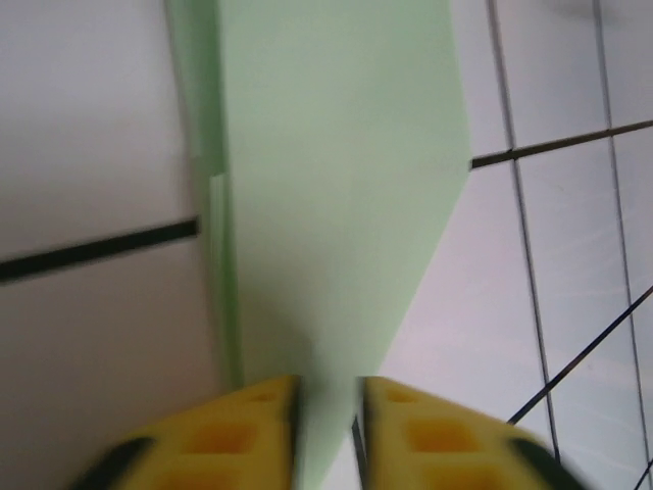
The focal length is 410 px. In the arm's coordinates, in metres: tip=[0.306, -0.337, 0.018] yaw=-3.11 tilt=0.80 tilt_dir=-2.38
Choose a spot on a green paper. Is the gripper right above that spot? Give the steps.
Green paper: at (337, 184)
Where the gripper would land: (307, 384)
Offset right in the image: about 0.010 m
Offset up in the image: about 0.051 m
Image right, in the arm's axes = (cos(yaw), sin(yaw)) = (cos(-3.11), sin(-3.11)) = (-1.000, -0.032)
Image up, in the arm's axes = (-sin(yaw), cos(yaw)) = (0.032, -1.000)
Move = offset right * image right + offset up * image up = 0.010 * (-1.000, -0.032) + 0.051 * (0.032, -1.000) = (-0.008, -0.051) m
Target = tip + move = (0.306, -0.337) + (-0.008, -0.051) = (0.298, -0.388) m
Length of the move = sqrt((-0.008)^2 + (-0.051)^2) = 0.052 m
Lined up (within 0.02 m)? 0.052 >= 0.02, so no
